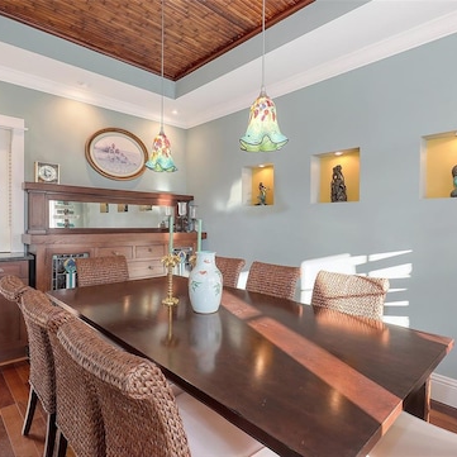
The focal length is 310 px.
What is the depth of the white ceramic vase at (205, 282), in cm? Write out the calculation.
Opposite edges: (205, 250), (205, 314)
Actual size ≈ 33.5 cm
Size in the image = 314 - 250 = 64 px
Distance from the camera = focal length × actual size / size in the image = 310 × 33.5 / 64 = 162.3 cm
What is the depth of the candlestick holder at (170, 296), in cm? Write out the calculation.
Opposite edges: (171, 253), (170, 306)
Actual size ≈ 30.6 cm
Size in the image = √((171 - 170)² + (306 - 253)²) = 53 px
Distance from the camera = focal length × actual size / size in the image = 310 × 30.6 / 53 = 179.0 cm
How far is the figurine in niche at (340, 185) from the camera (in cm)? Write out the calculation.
Opposite edges: (339, 164), (339, 202)
Actual size ≈ 35.2 cm
Size in the image = 202 - 164 = 38 px
Distance from the camera = focal length × actual size / size in the image = 310 × 35.2 / 38 = 287.2 cm
